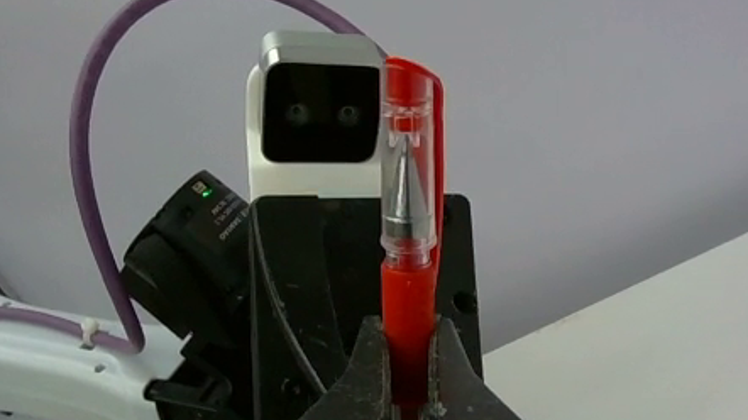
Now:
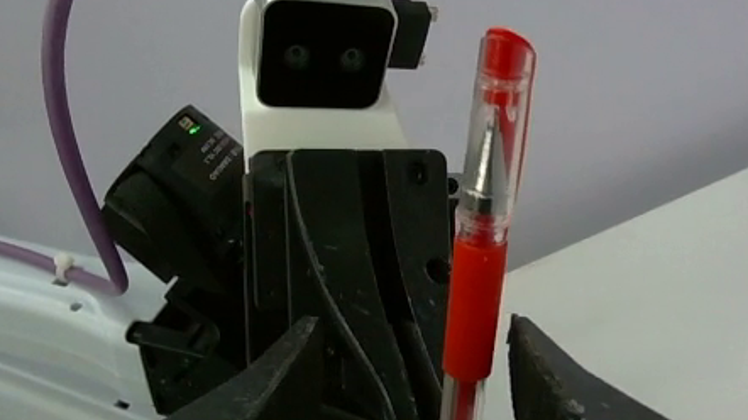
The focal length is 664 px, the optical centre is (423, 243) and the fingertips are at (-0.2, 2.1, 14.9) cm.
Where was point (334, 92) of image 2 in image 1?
[333, 147]
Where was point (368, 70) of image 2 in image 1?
[363, 124]
